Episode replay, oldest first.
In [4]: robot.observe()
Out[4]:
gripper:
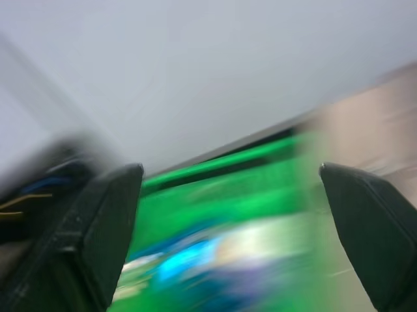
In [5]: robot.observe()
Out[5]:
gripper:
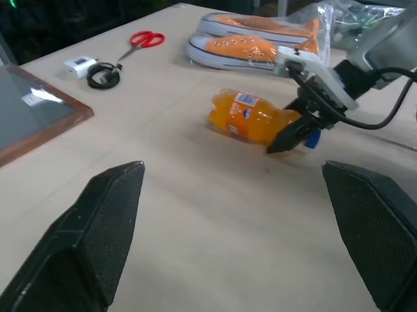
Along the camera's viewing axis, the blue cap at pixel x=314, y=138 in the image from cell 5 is 12.6 inches out.
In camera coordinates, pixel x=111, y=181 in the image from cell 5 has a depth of 2.9 inches.
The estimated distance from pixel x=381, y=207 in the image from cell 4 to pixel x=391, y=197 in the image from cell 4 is 0.2 inches.
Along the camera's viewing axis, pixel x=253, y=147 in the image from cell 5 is 14.0 inches out.
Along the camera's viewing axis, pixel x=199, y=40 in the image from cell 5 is 21.2 inches out.
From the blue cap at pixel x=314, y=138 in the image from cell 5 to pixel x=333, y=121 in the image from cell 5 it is 1.3 inches.
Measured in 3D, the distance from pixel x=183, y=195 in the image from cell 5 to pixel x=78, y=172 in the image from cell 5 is 5.7 inches.
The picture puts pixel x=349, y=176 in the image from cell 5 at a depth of 3.2 inches.
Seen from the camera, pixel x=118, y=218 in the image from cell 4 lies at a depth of 3.0 inches.
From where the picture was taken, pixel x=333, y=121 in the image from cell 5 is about 11.7 inches away.
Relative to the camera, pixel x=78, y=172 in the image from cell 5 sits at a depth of 13.1 inches.
